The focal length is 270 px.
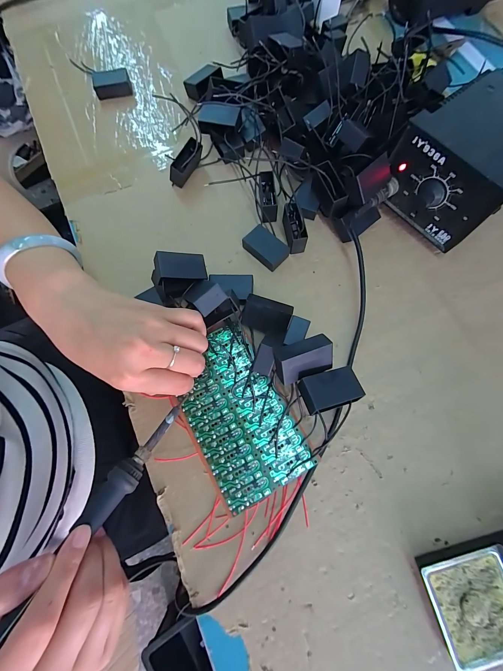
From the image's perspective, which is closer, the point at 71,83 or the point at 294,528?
the point at 294,528

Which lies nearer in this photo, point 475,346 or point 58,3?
point 475,346

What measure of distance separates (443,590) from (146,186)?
50.6cm

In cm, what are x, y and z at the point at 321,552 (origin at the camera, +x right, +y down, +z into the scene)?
(6.2, 19.3, 24.0)

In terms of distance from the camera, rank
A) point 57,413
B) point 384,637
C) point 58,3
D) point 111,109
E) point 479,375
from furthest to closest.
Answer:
1. point 58,3
2. point 111,109
3. point 57,413
4. point 479,375
5. point 384,637

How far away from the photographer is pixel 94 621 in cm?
16.7

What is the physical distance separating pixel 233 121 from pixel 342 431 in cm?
37.2

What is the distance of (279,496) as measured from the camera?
25.2 cm

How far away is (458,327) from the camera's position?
290 mm

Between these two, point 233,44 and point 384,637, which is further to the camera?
point 233,44

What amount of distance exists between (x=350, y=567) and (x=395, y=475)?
8.8 centimetres

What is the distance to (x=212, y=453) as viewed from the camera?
25.1 cm

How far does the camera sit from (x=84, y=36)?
0.416 metres

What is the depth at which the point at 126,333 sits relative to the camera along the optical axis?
193mm

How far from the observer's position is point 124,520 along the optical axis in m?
0.356

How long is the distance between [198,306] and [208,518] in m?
0.193

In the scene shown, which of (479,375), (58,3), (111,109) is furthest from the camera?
(58,3)

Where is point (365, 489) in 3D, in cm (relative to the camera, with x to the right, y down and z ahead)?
(10.7, 14.4, 25.2)

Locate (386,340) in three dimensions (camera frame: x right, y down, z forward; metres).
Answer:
(0.144, 0.006, 0.289)

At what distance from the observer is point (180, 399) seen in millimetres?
264

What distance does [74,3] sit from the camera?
437mm

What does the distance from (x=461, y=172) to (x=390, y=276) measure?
0.107 metres

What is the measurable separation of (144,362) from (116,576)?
148 millimetres
